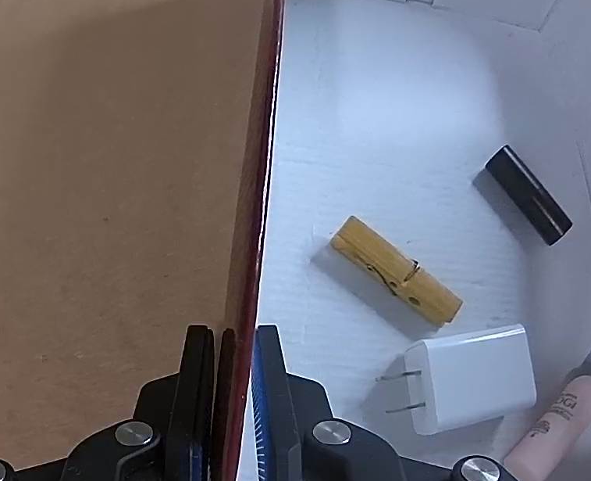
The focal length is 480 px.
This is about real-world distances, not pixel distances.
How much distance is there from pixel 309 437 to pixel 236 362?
0.068 ft

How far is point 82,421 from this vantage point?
164 millimetres

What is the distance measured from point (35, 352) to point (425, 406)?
0.503 feet

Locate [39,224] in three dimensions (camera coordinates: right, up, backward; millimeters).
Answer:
(-112, 6, -190)

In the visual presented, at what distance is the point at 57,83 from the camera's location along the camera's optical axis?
8.64 inches

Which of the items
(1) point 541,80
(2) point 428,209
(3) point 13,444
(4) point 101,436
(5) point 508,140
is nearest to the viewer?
(4) point 101,436

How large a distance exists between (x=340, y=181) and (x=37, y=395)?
15.8 centimetres

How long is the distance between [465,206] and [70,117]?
19.6 cm

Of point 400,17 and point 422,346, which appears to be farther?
point 400,17

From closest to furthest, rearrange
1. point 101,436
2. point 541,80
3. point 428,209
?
point 101,436 < point 428,209 < point 541,80

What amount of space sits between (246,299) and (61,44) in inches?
8.52

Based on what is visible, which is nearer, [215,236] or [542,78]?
[215,236]

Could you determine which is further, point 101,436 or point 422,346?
point 422,346

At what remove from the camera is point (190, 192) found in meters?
0.205

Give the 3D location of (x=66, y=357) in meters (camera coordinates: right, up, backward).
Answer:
(-0.090, -0.048, -0.172)

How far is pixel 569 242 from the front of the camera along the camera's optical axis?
220 mm

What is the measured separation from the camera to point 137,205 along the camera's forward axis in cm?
20.0

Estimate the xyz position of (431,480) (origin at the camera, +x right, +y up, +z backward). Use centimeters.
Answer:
(2.5, -4.2, -7.5)

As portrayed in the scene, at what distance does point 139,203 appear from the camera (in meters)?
0.200

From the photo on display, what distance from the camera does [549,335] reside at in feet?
0.656

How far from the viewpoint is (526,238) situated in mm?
217

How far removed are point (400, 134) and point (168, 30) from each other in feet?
0.451

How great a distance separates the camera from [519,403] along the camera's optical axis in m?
0.165
